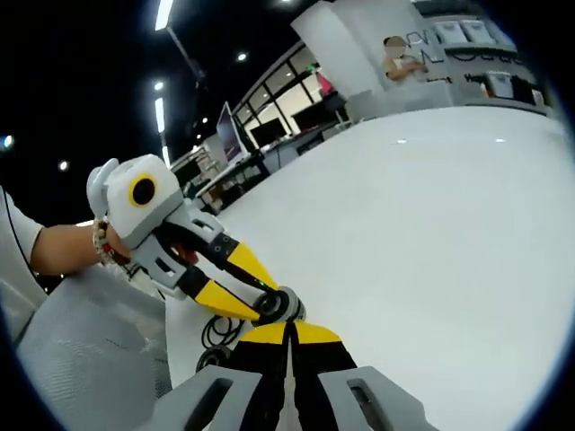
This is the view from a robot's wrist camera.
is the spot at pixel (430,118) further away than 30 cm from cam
Yes
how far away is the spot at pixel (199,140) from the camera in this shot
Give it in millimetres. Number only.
4166
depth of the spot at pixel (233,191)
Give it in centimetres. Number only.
335.6
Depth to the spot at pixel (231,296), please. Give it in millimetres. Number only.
128
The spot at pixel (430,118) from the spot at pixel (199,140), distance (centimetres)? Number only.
504.4
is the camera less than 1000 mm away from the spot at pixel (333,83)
No
